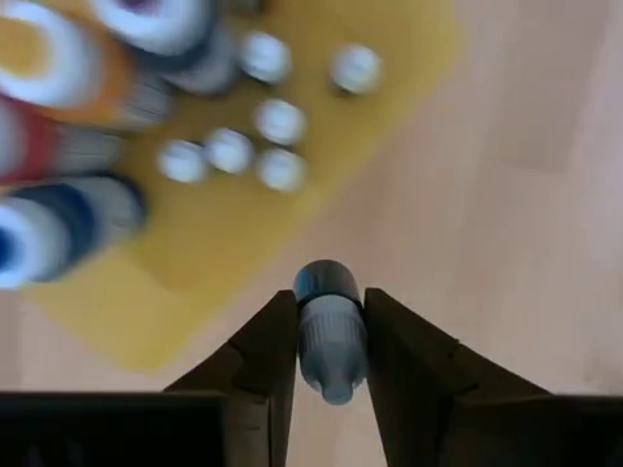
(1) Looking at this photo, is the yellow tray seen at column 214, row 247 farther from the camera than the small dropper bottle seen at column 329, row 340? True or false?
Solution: True
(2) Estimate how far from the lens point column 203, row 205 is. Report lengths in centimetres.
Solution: It's roughly 21.9 centimetres from the lens.
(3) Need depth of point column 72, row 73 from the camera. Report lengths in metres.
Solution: 0.119 metres from the camera.
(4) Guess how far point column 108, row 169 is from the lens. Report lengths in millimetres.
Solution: Close to 203 millimetres.
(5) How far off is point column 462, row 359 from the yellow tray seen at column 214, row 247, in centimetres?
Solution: 17.4 centimetres
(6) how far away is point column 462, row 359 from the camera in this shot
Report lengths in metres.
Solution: I'd estimate 0.068 metres.
